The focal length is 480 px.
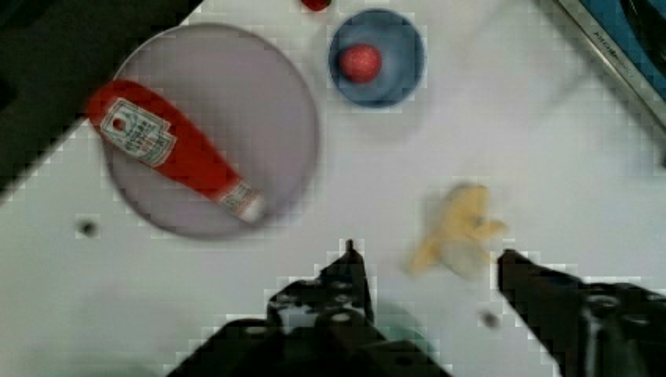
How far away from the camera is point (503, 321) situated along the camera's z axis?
1.942ft

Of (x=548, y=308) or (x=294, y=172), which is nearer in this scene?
(x=548, y=308)

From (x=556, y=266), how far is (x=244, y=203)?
1.264 ft

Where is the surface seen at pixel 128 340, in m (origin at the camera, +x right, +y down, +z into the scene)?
(-0.257, 0.193, 0.591)

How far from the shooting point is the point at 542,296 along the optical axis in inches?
5.60

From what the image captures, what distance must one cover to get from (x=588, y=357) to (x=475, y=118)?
19.63 inches

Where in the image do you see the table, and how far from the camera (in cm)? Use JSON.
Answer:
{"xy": [550, 142], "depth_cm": 59.4}

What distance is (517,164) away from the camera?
59.3 centimetres

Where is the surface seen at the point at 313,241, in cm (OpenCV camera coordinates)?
(-3.2, 7.3, 59.1)

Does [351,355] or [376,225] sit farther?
[376,225]

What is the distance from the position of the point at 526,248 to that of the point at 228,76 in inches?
16.58

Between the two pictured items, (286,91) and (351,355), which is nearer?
(351,355)

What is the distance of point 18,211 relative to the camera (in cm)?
58.9

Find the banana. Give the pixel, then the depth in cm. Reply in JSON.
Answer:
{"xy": [459, 231], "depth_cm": 59.2}

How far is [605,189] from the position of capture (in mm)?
595

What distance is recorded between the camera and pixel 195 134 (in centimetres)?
55.8

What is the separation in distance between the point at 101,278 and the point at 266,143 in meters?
0.259

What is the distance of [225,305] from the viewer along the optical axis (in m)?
0.591

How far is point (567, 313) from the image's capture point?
0.129 meters
